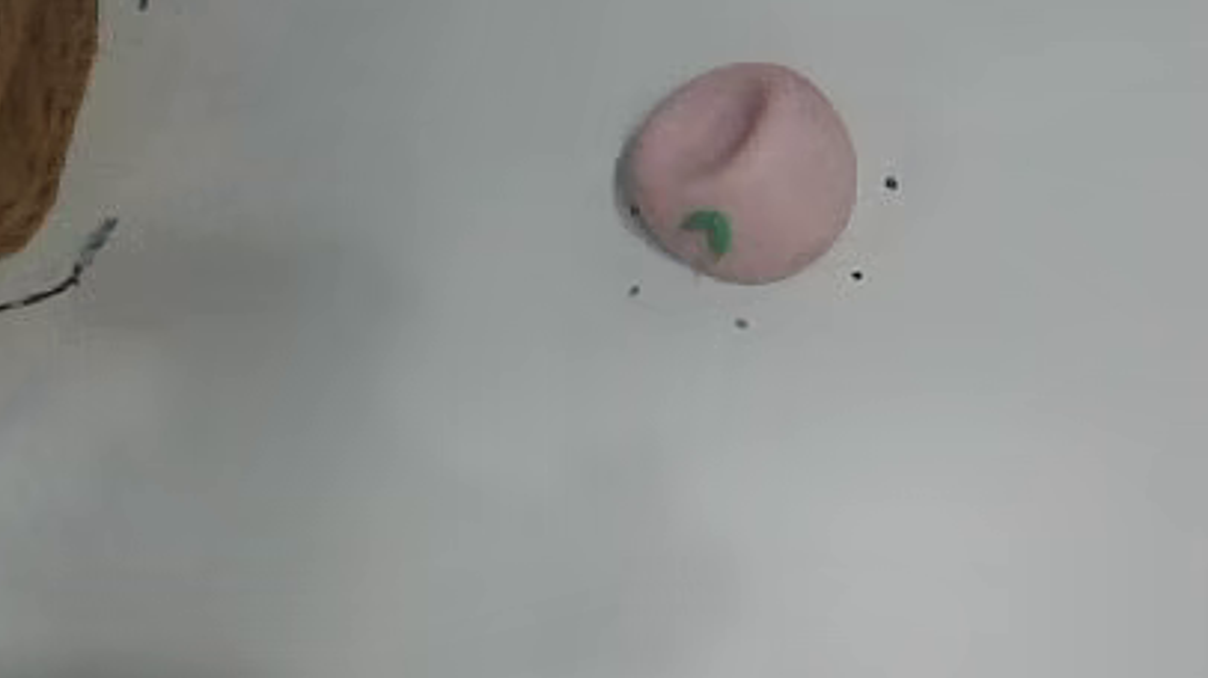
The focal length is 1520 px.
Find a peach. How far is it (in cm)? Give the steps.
Position in the image: (739, 170)
Edge pixels: (666, 99), (824, 257)
Apparent size = sqrt((824 - 666)^2 + (257 - 99)^2) = 223 px
True size ≈ 6.4 cm
Distance from the camera = focal length * true size / apparent size = 1520 * 6.4 / 223 = 43.6 cm
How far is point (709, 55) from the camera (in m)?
0.49
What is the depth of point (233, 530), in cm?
42.4
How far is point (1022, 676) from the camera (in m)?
0.40
